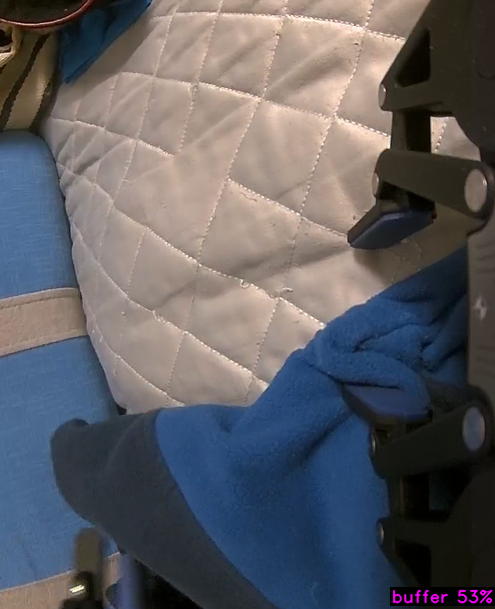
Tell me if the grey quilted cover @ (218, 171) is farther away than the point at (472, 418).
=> Yes.
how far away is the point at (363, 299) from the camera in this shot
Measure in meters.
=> It's 0.161 m away.
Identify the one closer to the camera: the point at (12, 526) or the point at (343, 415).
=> The point at (343, 415) is in front.
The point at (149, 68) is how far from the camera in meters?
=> 0.225 m or so.
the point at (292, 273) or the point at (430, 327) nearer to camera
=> The point at (430, 327) sits closer.
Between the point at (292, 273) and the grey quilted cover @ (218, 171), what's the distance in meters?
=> 0.065 m
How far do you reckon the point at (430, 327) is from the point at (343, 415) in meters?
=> approx 0.042 m
